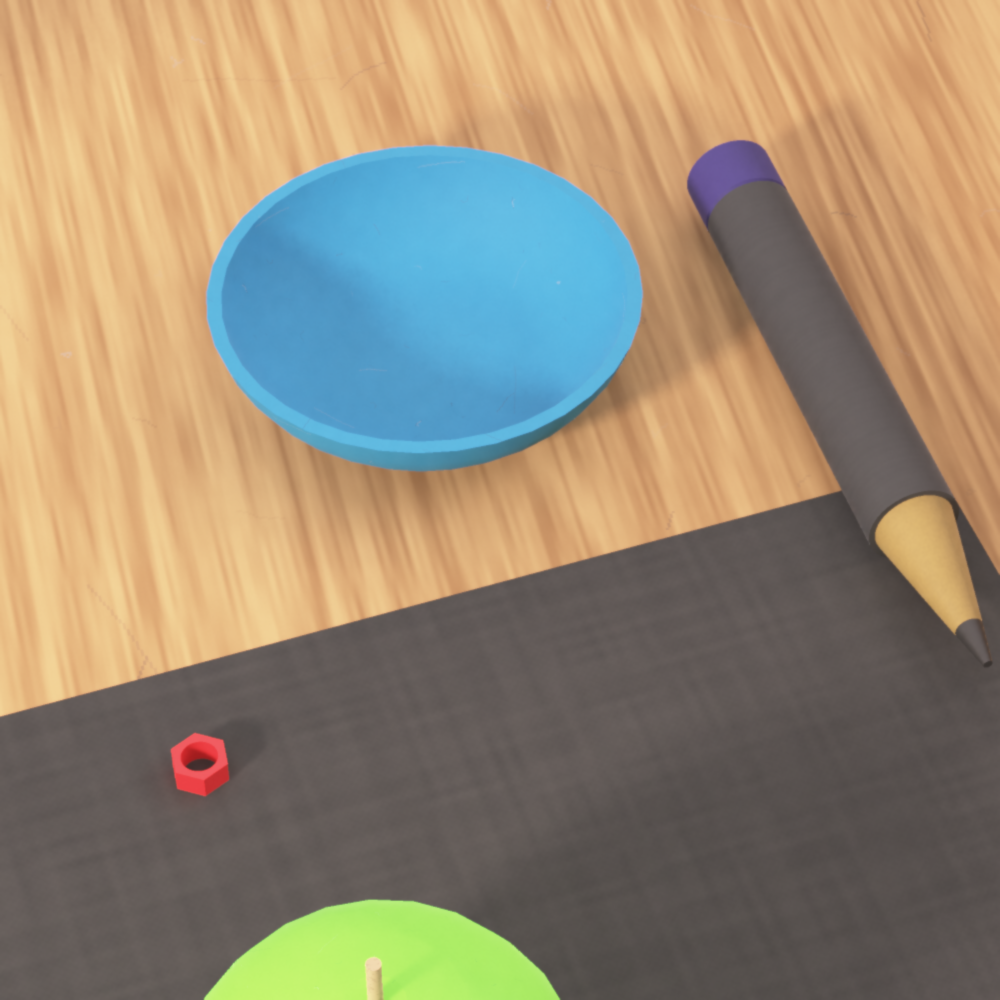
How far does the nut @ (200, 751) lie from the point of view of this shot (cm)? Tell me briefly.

Roughly 65.2 cm from the viewpoint.

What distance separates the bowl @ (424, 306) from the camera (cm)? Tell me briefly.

72.7 cm.

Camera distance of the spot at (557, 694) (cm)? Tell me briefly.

Approximately 66.3 cm.

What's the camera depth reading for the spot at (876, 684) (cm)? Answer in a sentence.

The camera is 66.3 cm from the spot at (876, 684).

